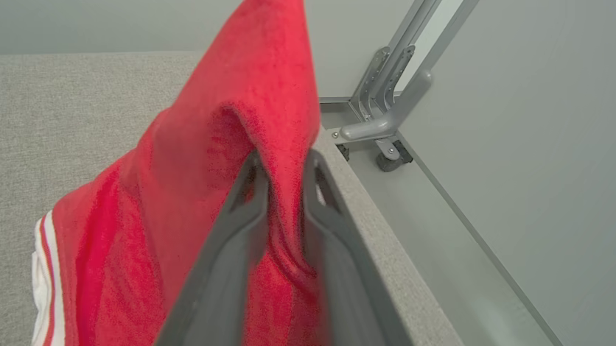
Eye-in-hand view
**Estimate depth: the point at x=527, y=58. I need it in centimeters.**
58.6

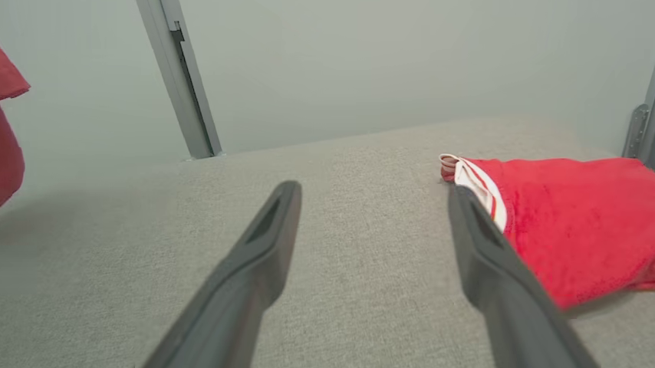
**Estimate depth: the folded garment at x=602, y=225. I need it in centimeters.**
25.0

